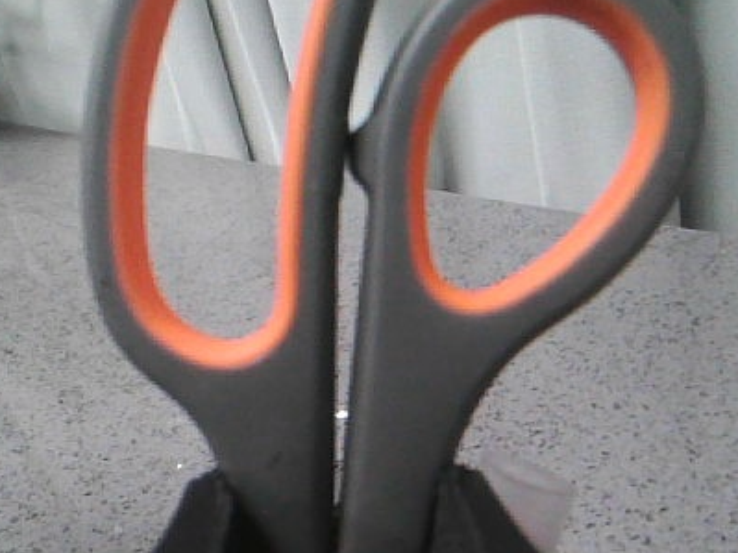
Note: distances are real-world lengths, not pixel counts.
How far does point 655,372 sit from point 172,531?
285 millimetres

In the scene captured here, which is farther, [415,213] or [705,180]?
[705,180]

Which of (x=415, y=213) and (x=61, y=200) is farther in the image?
(x=61, y=200)

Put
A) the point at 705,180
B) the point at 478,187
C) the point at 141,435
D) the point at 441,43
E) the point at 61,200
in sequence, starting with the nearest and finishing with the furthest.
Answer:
the point at 441,43 → the point at 141,435 → the point at 705,180 → the point at 478,187 → the point at 61,200

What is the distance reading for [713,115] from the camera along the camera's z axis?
1.466 feet

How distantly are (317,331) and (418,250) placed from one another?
15 mm

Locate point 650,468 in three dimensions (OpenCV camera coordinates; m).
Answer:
(0.092, 0.063, 0.301)

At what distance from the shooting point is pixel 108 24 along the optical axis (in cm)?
9.8

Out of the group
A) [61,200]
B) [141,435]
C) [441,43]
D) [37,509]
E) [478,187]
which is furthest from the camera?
[61,200]

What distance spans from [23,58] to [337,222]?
2.768ft

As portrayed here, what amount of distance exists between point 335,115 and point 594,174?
1.318 feet

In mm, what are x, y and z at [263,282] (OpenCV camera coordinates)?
(-57, 3, 490)

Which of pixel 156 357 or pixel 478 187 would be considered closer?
pixel 156 357

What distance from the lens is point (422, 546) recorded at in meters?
0.105

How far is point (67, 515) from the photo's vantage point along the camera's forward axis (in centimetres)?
33.3

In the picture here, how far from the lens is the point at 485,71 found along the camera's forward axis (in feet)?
1.725

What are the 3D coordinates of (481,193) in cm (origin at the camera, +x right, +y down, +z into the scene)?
(7.0, -5.2, 56.9)

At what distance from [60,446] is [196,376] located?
30.3 centimetres

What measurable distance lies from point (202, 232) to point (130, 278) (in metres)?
0.483

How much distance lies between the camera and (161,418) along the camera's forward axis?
1.254 feet

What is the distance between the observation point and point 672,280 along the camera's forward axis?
1.342ft

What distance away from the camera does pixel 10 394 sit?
1.399 ft

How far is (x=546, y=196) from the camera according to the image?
0.510 m
